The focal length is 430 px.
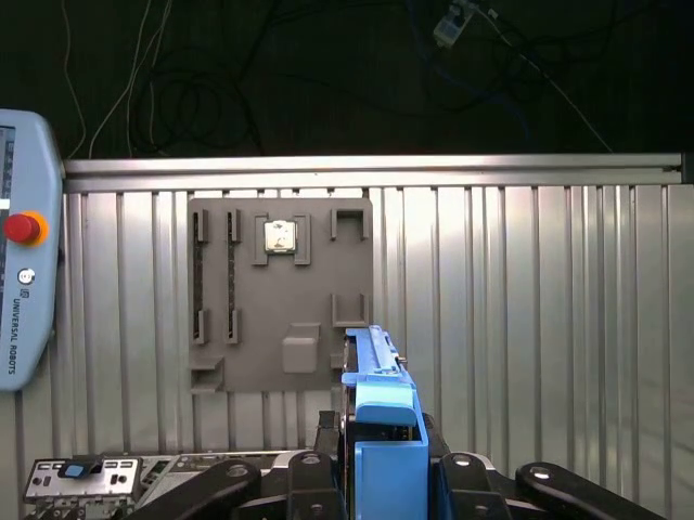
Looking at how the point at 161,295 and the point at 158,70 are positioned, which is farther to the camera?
the point at 158,70

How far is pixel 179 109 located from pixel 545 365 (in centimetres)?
126.2

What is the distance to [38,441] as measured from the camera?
48.2cm

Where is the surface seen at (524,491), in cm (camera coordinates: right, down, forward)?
(4.2, 5.4, 10.1)

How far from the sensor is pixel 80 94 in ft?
4.305

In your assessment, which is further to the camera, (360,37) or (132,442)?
(360,37)

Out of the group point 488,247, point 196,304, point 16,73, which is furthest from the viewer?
point 16,73

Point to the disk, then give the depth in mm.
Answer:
(380, 395), 125 mm

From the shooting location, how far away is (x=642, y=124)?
137.8 centimetres

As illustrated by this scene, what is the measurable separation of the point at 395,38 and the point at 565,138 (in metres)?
0.631

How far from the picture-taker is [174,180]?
48.6cm

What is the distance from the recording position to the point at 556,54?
4.466 ft

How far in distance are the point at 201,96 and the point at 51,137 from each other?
956 mm

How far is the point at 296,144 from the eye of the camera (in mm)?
1330

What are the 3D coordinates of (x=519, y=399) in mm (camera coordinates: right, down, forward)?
(205, 159, 506)

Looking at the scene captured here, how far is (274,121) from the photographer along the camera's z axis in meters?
1.326

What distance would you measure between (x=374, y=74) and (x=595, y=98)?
0.721 meters

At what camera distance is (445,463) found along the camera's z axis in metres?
0.108

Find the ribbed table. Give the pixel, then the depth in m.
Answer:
(521,304), 0.506 m
